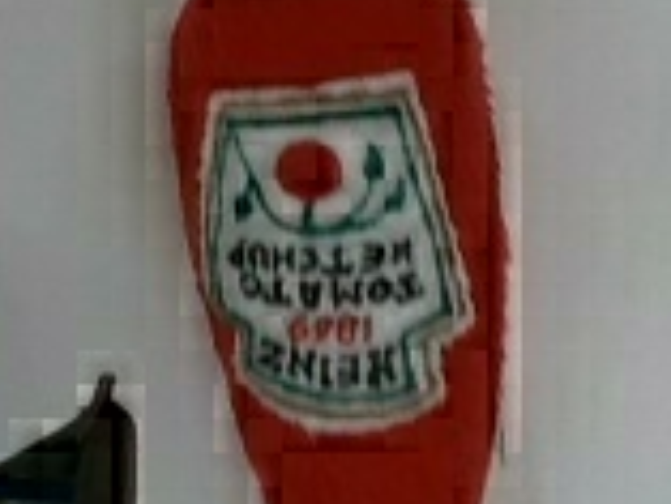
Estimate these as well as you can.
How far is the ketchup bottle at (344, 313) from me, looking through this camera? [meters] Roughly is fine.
Roughly 0.30 meters from the viewpoint.
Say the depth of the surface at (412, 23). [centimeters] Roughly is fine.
Maybe 29 centimeters.
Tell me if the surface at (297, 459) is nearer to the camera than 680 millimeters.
Yes.
